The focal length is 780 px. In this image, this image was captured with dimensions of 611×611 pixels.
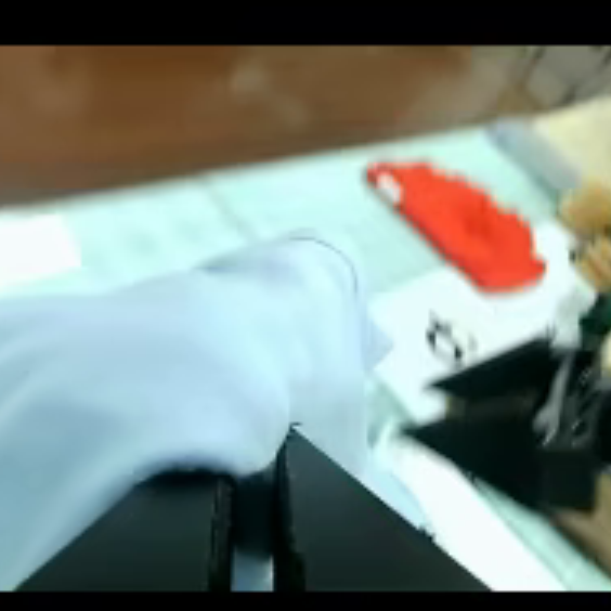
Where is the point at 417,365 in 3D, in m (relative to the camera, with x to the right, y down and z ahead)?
(0.139, 0.075, 0.978)

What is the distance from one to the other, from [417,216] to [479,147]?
42.8cm

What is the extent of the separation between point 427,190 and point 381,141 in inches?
5.19

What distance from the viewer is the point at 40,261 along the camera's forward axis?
0.76 metres

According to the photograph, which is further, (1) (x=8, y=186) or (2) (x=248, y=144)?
(2) (x=248, y=144)

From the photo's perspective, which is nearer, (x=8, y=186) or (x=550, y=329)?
(x=8, y=186)

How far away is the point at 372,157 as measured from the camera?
130.0cm

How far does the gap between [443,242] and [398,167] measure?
166 millimetres

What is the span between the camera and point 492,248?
1285 mm

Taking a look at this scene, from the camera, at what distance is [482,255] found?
1253 millimetres

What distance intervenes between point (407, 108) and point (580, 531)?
2.888 feet

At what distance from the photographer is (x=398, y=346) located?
0.98 meters

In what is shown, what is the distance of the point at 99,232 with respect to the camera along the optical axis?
0.84m

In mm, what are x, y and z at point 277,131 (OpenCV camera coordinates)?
(-42, -264, 1195)

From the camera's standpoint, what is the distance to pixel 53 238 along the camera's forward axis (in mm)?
794

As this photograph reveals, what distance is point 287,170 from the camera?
1.13 m

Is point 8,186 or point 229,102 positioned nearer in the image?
point 8,186

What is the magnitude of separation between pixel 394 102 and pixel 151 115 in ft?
2.00

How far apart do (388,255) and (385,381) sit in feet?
0.85

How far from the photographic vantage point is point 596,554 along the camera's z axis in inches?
36.33

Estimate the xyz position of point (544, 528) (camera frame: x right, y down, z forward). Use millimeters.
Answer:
(274, 256, 903)
